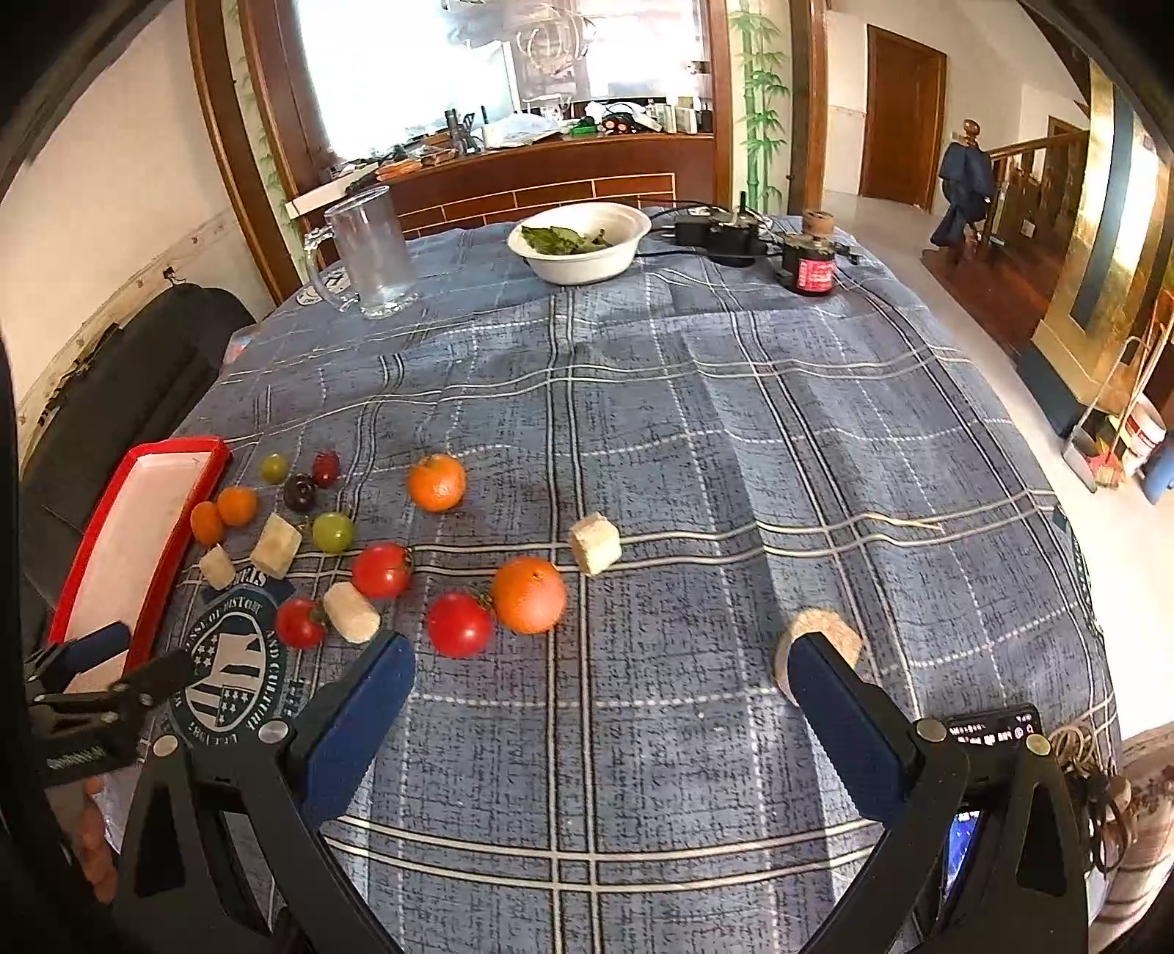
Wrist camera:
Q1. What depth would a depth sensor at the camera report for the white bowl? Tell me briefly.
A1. The white bowl sits about 43.4 cm away.

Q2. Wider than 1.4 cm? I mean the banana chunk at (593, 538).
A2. yes

